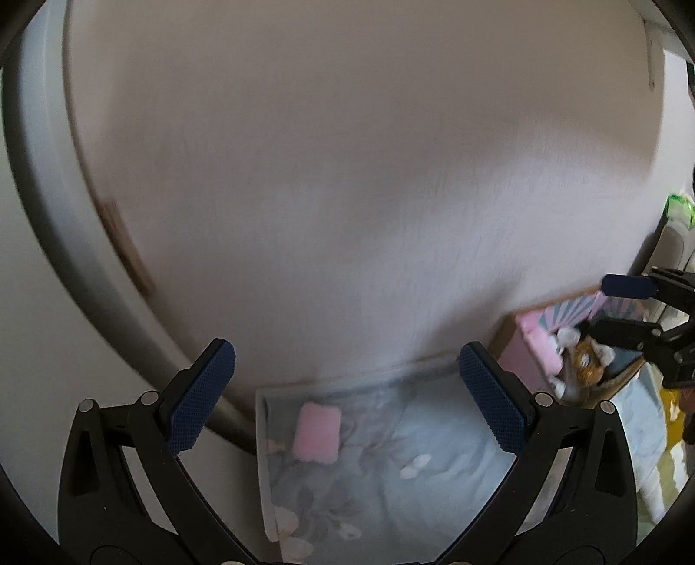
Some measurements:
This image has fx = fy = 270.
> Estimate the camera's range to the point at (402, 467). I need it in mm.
About 342 mm
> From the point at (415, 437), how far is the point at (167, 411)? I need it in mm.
About 400 mm
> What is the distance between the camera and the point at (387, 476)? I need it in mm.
About 334 mm
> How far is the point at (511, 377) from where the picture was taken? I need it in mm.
About 78 mm
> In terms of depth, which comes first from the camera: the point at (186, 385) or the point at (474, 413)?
The point at (186, 385)
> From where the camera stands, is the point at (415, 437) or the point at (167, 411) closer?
The point at (167, 411)
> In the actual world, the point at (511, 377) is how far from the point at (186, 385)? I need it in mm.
About 113 mm
